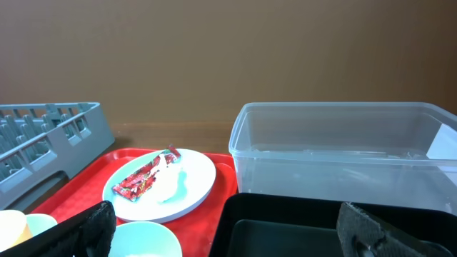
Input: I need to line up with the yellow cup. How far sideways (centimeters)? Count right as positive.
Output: -20.6
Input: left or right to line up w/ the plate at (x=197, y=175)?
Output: left
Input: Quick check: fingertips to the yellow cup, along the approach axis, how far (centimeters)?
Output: 8.9
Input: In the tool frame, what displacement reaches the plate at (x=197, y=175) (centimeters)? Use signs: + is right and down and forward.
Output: [-5.3, 17.6, 26.8]
